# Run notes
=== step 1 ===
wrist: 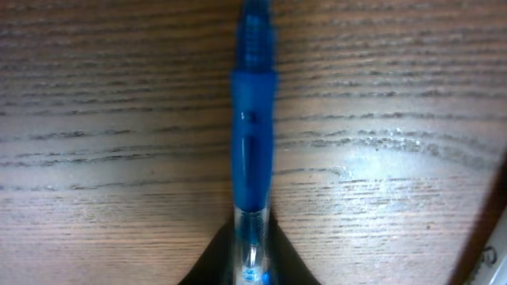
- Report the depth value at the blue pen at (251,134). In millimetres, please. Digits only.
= 72
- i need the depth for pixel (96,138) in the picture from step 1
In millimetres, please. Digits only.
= 79
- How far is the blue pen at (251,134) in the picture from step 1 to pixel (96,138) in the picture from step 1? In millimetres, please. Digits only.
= 49
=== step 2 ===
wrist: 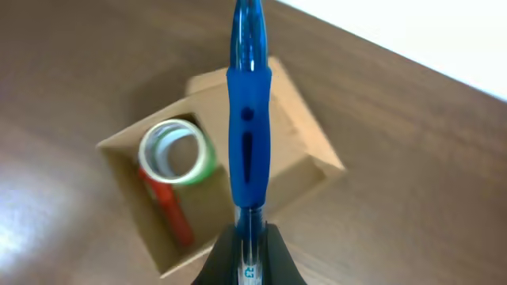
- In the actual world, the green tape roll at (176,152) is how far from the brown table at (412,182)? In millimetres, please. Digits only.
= 400
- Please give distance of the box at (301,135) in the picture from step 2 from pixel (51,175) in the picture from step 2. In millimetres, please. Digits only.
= 415
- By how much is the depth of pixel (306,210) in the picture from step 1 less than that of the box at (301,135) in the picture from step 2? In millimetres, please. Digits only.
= 299
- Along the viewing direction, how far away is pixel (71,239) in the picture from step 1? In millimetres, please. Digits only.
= 102
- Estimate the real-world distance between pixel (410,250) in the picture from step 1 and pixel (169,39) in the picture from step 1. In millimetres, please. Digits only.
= 112
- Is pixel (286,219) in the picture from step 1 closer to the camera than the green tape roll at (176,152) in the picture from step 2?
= Yep
